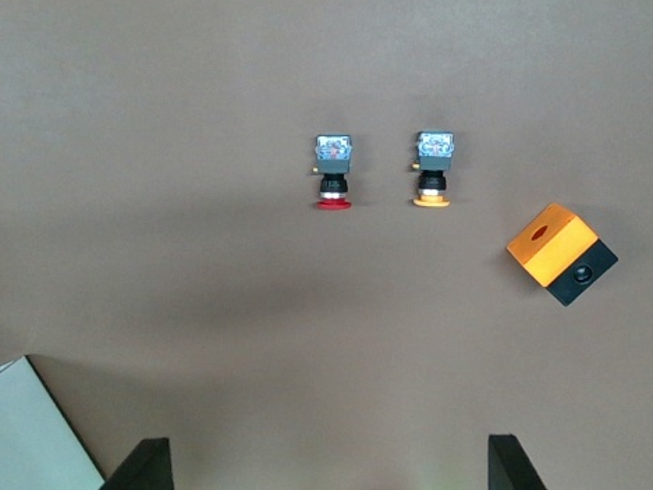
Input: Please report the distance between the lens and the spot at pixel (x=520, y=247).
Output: 56.0cm
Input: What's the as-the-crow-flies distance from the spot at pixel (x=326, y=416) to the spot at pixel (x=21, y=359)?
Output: 37.0cm
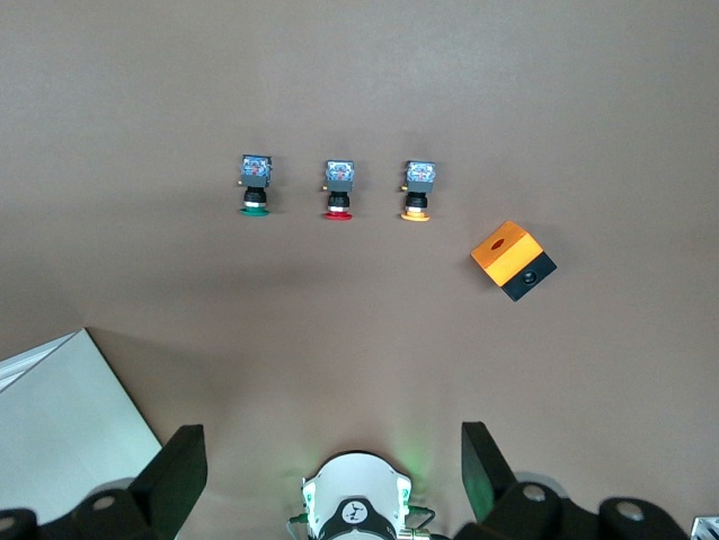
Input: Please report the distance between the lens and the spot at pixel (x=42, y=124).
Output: 56.0cm
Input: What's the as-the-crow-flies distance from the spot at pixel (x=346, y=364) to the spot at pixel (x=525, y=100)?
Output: 45.3cm
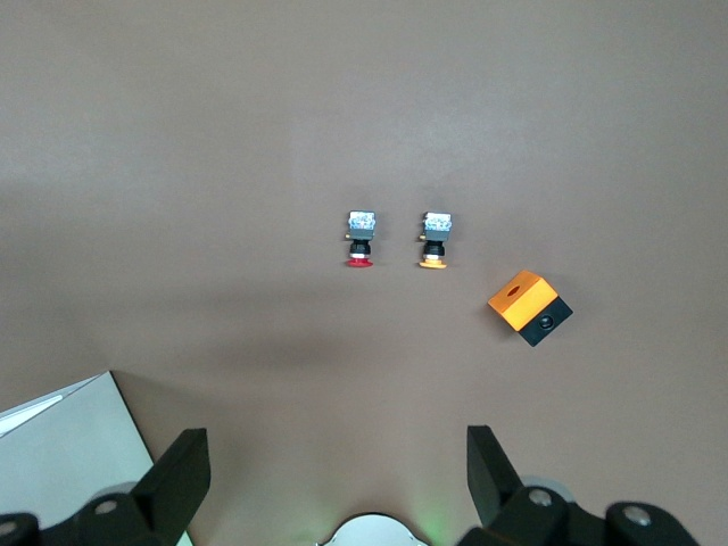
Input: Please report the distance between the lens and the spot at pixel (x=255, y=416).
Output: 68.3cm
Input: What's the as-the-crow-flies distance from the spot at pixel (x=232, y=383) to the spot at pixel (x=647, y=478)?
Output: 67.0cm
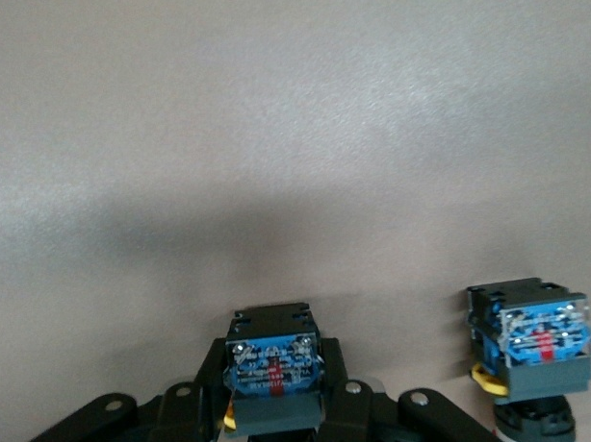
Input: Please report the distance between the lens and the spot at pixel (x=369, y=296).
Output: 16.1cm
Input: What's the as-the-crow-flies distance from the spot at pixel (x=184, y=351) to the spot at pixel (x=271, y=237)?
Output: 6.4cm
